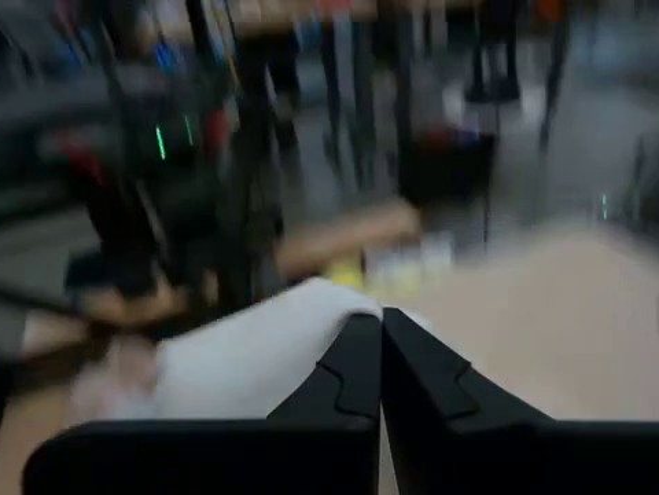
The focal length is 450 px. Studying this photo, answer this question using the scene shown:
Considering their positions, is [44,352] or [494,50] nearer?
[44,352]

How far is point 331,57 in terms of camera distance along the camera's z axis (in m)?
2.613

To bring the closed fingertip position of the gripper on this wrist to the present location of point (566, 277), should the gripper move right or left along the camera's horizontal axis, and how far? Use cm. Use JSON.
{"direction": "right", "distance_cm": 26.6}

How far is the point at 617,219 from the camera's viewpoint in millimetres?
2115

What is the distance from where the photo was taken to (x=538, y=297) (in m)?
0.534

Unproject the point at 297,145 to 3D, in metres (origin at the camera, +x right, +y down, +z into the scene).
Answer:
(-0.217, -0.689, 3.016)

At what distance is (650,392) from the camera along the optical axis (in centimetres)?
45.7

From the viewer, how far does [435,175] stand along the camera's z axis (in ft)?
7.275

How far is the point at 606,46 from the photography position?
348.8 cm

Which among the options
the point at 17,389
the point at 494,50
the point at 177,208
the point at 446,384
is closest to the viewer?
the point at 446,384

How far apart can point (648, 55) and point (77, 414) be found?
424.1cm

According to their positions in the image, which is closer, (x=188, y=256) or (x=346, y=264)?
(x=188, y=256)

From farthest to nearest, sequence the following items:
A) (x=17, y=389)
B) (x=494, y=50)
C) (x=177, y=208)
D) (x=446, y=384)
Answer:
(x=494, y=50), (x=17, y=389), (x=177, y=208), (x=446, y=384)

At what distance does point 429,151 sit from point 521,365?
1725mm

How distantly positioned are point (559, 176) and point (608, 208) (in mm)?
381

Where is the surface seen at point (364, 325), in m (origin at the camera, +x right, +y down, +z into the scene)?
(0.008, 0.017, 0.096)

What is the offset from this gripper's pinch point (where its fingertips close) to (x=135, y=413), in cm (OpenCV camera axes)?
(-24.7, 18.2, 43.0)

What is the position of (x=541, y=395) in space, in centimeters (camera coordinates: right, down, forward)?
(26.4, 18.4, 54.7)

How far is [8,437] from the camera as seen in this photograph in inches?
23.57

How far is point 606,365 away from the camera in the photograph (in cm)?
49.9

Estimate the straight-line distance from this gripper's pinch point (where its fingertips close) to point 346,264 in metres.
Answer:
0.693

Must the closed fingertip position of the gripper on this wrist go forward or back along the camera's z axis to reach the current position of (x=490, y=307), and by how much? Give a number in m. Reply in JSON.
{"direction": "forward", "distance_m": 0.413}

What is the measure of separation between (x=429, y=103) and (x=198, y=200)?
229.3 cm

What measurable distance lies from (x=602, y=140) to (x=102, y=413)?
3.150 meters

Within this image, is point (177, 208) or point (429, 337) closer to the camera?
point (429, 337)

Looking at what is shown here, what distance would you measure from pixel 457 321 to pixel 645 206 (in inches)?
87.38

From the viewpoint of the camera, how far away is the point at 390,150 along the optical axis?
9.113ft
